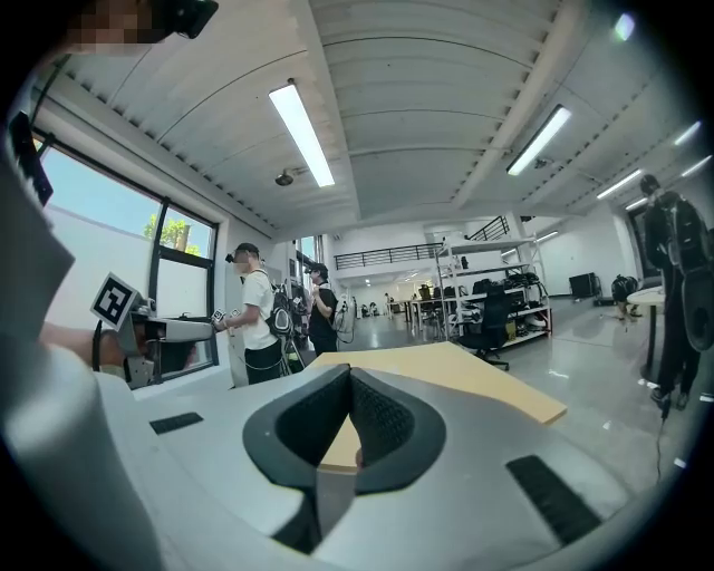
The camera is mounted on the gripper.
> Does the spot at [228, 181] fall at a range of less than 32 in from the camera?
No.
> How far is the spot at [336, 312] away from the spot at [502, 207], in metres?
About 3.885 m.
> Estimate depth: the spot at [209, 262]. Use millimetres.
About 2010 mm.
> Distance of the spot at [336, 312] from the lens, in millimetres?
About 1763 mm.
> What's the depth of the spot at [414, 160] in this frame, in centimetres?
About 183.8 cm.
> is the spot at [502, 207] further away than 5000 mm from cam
No.
